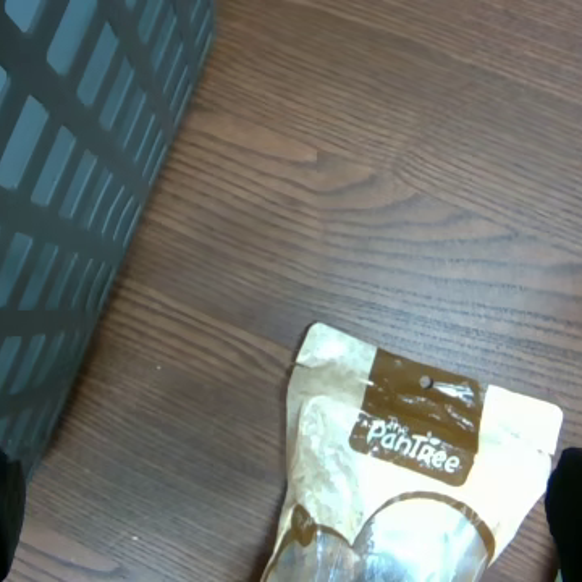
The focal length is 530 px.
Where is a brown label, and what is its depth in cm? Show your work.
Pixel: (417, 427)
Endpoints: (364, 400), (477, 436)
Apparent size = sqrt((477 - 364)^2 + (436 - 400)^2) = 119 px
Physical size ≈ 6.8 cm
Depth = focal length * physical size / apparent size = 530 * 6.8 / 119 = 30.3 cm
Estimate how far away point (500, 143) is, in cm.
32.9
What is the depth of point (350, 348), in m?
0.32
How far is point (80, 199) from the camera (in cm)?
21.2
